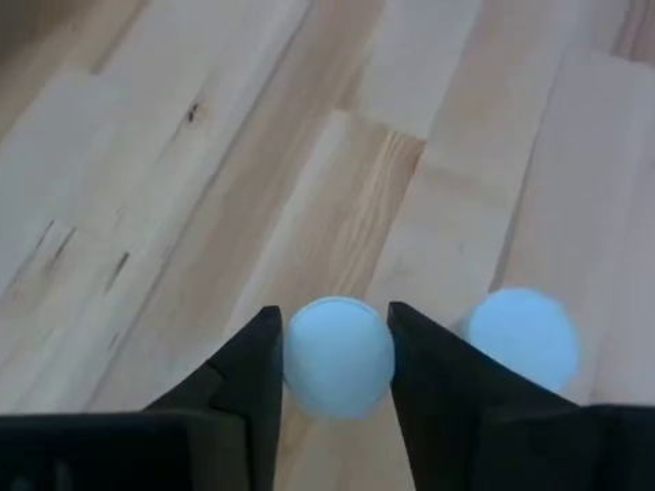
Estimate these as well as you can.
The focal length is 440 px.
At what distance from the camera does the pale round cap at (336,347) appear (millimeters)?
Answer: Estimated at 98 millimeters.
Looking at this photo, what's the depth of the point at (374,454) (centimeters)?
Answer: I'd say 15.4 centimeters.
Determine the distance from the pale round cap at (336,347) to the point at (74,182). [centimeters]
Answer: About 14.8 centimeters, straight-line.
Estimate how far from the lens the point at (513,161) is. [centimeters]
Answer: 19.8 centimeters.
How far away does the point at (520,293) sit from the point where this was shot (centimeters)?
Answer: About 11.2 centimeters.
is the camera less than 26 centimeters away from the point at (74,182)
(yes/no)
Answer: Yes
